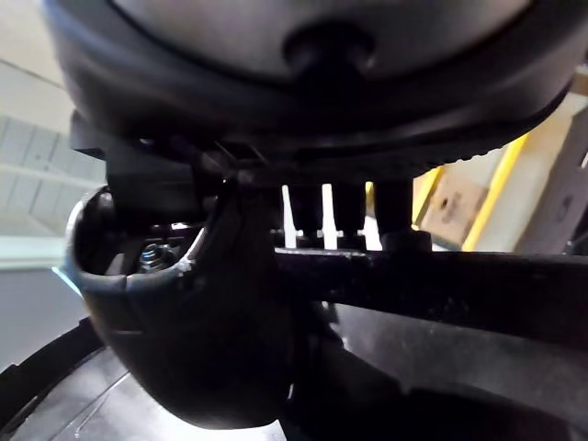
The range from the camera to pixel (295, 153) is 0.06 metres.
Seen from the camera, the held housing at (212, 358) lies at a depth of 0.07 metres.
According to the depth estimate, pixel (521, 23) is 0.04 metres from the camera.
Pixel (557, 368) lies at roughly 0.07 metres from the camera.
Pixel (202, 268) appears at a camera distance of 0.06 metres.
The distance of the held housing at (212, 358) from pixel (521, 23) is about 0.09 metres.
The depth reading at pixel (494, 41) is 0.05 metres.
